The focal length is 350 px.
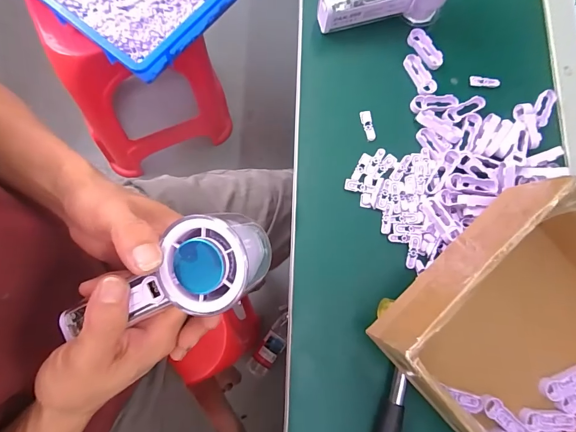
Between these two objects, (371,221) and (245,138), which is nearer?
(371,221)

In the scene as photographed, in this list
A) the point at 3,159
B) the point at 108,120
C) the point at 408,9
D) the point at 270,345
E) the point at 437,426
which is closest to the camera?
the point at 3,159

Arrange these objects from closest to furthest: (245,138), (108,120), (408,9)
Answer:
(408,9) < (108,120) < (245,138)

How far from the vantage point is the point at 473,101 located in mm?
403

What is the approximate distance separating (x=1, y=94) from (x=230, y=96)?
2.893 feet

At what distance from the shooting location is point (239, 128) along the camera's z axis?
1.167 meters

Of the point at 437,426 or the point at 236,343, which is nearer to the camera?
the point at 437,426

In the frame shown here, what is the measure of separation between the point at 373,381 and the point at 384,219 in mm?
156

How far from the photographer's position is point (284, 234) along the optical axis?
20.75 inches

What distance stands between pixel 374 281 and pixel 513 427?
0.555 feet

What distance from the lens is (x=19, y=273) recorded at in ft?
0.857

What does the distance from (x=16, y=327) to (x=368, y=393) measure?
30.3cm

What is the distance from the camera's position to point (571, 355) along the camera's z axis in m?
0.359

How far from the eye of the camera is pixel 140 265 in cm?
19.1

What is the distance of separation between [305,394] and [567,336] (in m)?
0.268

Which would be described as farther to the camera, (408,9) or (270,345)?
(270,345)

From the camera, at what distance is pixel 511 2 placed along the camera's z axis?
444mm

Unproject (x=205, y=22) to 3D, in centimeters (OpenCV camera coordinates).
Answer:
(-15.2, -35.4, 63.4)

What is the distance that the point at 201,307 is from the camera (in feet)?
0.675

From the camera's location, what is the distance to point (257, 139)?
116.7 cm

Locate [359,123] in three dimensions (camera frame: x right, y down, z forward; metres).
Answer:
(0.077, -0.102, 0.388)

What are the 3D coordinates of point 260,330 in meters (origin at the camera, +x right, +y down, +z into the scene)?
(-0.080, 0.327, 1.001)
